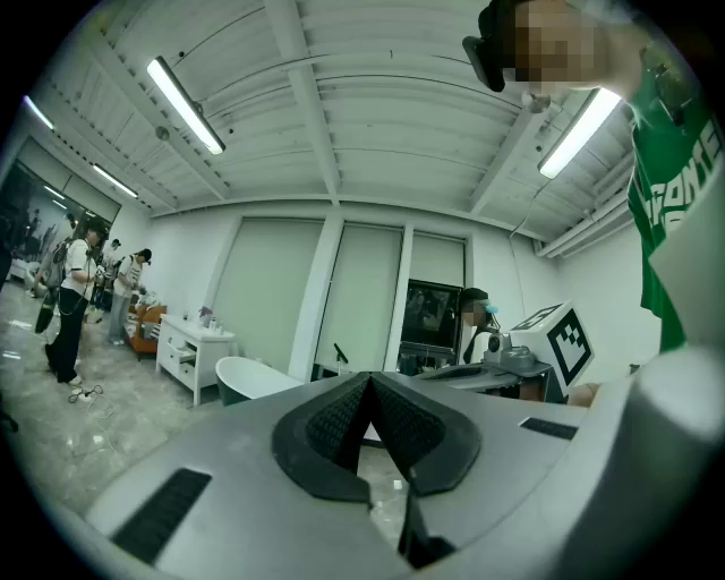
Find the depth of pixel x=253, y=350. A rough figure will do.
191 cm
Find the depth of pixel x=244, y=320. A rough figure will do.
202 cm
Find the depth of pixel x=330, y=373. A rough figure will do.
184 cm
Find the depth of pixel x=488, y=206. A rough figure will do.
173 cm
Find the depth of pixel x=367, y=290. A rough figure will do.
202 cm
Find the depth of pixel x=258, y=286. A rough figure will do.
212 cm
